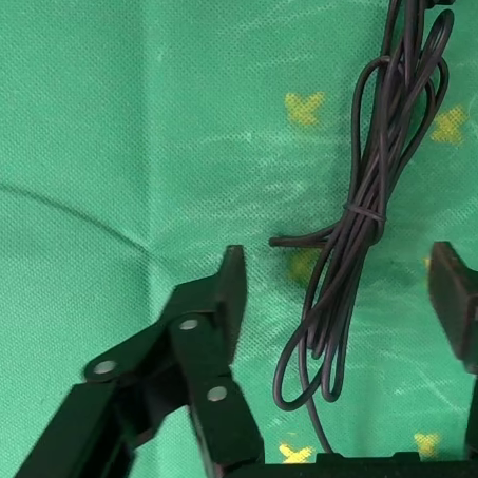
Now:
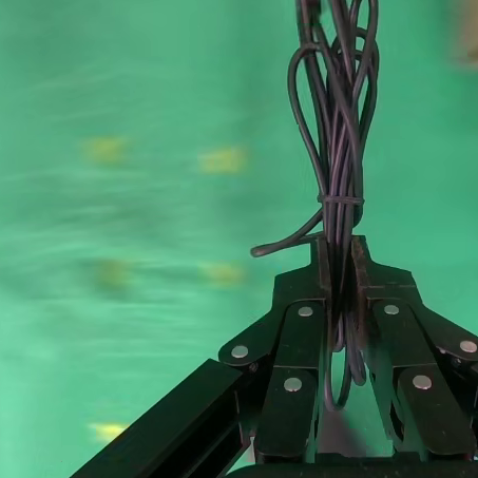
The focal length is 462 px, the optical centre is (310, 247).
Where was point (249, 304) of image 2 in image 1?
out of view
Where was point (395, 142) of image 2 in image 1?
out of view
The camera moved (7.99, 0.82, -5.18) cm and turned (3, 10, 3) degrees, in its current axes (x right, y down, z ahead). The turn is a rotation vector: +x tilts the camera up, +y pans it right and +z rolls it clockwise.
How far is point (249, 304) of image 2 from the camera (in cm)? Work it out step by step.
Match in image 1: out of view, so can't triangulate
Depth by eye ~ 25.5 cm
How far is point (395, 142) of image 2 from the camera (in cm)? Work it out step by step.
Match in image 1: out of view, so can't triangulate
Depth by eye ~ 25.9 cm
